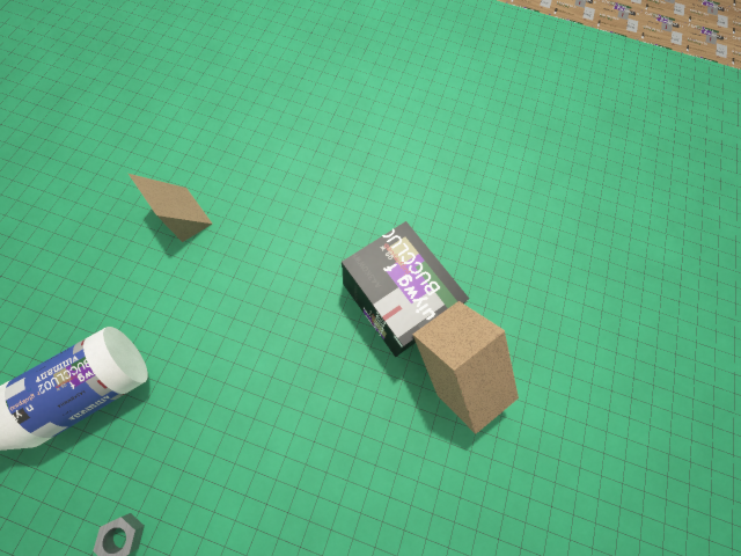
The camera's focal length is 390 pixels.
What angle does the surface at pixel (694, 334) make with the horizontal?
~0 deg
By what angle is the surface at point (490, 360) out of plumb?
~40 deg
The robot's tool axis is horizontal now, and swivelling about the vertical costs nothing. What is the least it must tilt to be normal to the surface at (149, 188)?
~32 deg
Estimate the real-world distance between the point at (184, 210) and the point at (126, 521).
~26 cm
